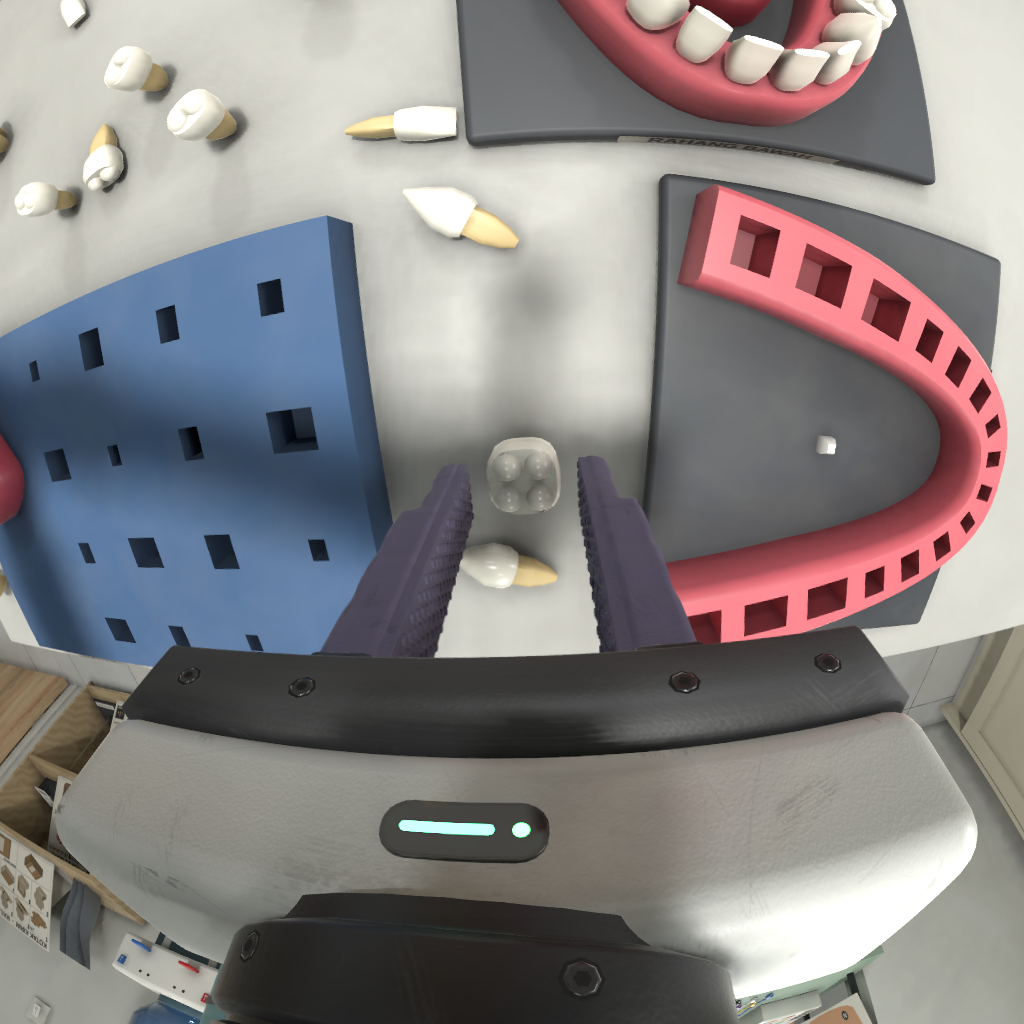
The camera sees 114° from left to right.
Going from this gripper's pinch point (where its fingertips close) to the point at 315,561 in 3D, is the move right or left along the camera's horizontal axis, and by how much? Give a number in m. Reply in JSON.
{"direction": "left", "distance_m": 0.105}

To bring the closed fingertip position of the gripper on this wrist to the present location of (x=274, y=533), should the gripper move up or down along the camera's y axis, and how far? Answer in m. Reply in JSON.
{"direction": "down", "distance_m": 0.021}

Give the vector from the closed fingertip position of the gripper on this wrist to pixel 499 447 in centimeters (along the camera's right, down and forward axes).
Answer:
(-1.0, -1.7, 0.5)

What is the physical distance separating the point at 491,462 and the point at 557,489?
30 mm

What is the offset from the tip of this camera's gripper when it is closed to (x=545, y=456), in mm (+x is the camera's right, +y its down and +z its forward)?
(9, -13, 0)

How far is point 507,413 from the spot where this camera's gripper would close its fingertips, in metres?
0.054

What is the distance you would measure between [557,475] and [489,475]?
28 mm

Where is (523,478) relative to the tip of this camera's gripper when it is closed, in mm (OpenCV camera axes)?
(0, -4, 6)

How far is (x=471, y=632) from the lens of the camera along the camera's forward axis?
300mm

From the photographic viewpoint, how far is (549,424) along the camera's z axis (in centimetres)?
24.7

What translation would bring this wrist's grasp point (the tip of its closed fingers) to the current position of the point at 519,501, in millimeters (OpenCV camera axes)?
(-2, 5, 8)

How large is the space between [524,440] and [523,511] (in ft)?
0.099

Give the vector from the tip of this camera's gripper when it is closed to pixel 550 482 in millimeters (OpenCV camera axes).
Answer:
(11, -2, 6)

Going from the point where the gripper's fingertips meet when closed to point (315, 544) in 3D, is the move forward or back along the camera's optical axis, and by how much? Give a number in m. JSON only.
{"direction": "forward", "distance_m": 0.044}

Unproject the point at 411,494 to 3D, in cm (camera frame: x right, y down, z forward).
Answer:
(-5.2, -0.9, 26.6)

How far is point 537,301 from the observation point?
22.3 cm

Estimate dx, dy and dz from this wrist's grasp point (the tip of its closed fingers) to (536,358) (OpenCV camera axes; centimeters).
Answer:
(0.6, -6.2, 2.6)

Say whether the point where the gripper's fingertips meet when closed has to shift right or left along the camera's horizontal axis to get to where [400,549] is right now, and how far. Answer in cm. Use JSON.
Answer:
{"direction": "left", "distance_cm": 3.6}

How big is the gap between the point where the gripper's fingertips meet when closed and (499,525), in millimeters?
65

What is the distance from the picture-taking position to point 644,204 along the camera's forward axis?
20.0 cm
